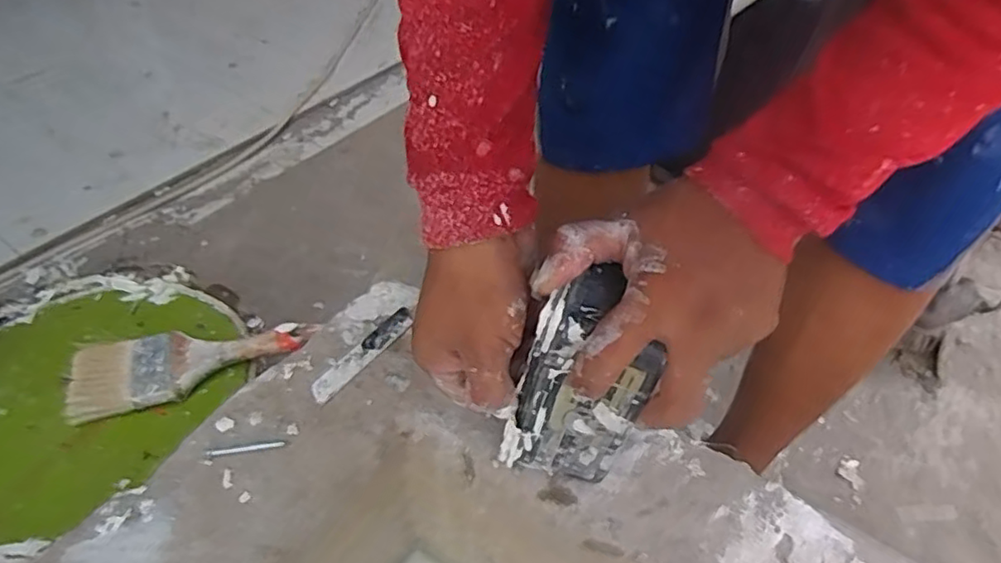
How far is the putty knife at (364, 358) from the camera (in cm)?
46.2
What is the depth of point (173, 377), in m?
0.539
